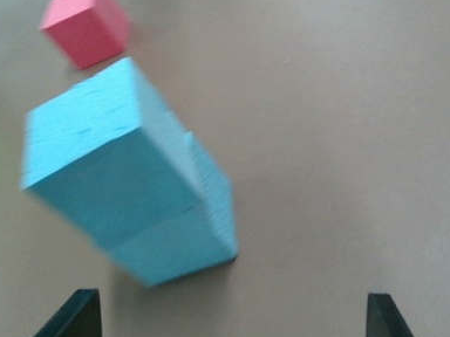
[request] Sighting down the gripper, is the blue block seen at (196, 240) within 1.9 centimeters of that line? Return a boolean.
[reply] False
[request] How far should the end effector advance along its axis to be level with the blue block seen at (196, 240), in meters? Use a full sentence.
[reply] The fingertips would come level with the blue block seen at (196, 240) after a forward move of 0.097 meters.
